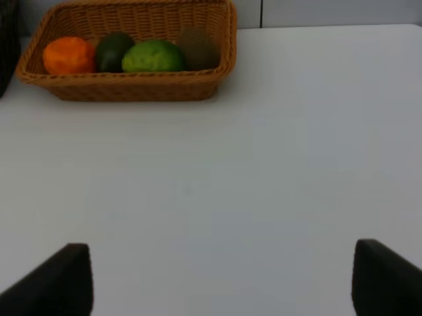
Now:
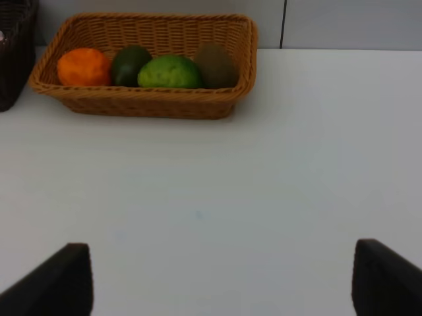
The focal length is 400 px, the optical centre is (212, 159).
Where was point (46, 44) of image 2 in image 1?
[30, 34]
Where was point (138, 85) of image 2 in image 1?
[122, 70]
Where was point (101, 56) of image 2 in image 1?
[85, 44]
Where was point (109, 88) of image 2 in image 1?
[94, 75]
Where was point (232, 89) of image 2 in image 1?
[214, 70]
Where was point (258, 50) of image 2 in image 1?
[238, 30]
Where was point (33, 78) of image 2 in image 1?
[20, 69]
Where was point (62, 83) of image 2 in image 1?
[48, 73]
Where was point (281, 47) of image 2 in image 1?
[261, 26]
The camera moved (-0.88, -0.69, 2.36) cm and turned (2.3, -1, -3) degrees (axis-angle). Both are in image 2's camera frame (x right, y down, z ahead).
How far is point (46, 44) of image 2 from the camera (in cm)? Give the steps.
In image 1: (30, 34)
Lens distortion: small
Corrected for the turn = (30, 34) rotated by (-2.3, 1, 3) degrees = (47, 43)
Parallax in x = 47 - 46 = 1 px, too small to triangulate
Depth ≈ 69.9 cm
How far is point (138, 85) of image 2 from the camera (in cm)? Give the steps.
In image 1: (122, 70)
Lens distortion: small
Corrected for the turn = (122, 70) rotated by (-2.3, 1, 3) degrees = (134, 83)
Parallax in x = 134 - 138 = -4 px, too small to triangulate
Depth ≈ 56.2 cm
